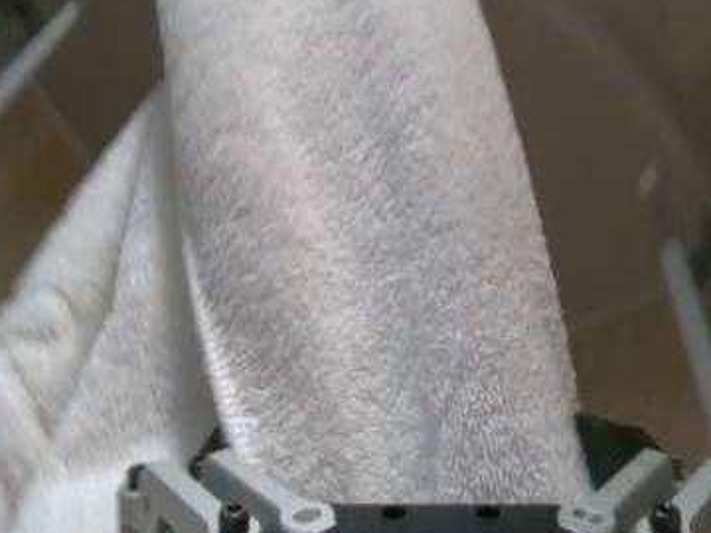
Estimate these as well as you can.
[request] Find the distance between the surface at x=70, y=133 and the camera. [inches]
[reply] 40.5 in
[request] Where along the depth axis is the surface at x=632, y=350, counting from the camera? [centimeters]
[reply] 100.2 cm
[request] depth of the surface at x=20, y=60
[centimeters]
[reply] 46.1 cm
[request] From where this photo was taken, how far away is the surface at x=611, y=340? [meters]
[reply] 1.038 m
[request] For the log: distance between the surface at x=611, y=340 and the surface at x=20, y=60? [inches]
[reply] 35.2 in
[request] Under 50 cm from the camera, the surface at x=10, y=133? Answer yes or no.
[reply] no
